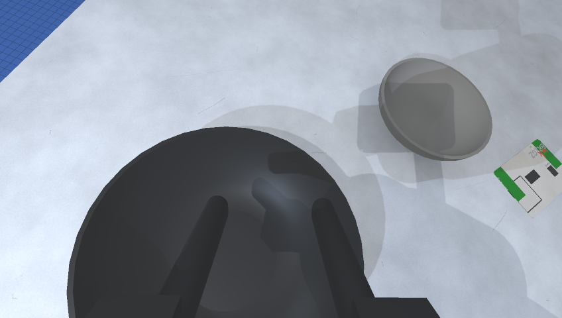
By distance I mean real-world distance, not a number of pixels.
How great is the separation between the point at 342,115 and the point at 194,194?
0.530 ft

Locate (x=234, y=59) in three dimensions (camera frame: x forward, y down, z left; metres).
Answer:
(0.296, -0.102, 0.048)

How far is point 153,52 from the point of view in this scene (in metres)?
0.282

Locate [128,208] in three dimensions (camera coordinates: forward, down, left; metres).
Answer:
(0.195, 0.033, 0.103)

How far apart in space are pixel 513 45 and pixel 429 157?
0.264 meters

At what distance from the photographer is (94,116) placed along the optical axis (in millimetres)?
246

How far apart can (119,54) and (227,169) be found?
0.531 feet

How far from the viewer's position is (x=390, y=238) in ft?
0.810

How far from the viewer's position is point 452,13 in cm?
38.8

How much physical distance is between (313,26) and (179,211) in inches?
9.96

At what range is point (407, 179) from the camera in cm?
27.3

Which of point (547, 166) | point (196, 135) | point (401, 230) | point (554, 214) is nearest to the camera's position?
point (196, 135)

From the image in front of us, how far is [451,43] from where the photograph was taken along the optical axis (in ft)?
1.192

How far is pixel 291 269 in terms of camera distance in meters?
0.218

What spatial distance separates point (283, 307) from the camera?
0.670 feet

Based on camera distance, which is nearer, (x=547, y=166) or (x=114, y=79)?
(x=114, y=79)

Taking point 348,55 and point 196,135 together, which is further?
point 348,55
